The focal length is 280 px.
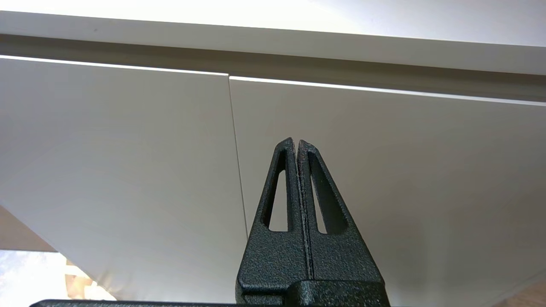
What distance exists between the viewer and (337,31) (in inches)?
7.48

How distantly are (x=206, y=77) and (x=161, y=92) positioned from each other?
47mm

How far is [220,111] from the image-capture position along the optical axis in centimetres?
25.4

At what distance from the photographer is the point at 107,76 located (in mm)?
239

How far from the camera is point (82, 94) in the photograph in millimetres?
257

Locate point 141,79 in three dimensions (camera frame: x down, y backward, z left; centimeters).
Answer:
(-6.7, -23.7, 11.4)

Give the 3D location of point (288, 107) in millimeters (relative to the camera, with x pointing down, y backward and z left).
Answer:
(-43, -240, -13)

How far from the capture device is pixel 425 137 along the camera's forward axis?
25.0 centimetres

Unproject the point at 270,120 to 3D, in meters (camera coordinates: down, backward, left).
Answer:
(-0.034, -0.252, 0.003)

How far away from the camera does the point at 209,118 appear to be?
0.856 feet

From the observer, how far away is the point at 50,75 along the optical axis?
249mm

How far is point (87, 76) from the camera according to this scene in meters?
0.243

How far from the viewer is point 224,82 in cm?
23.2
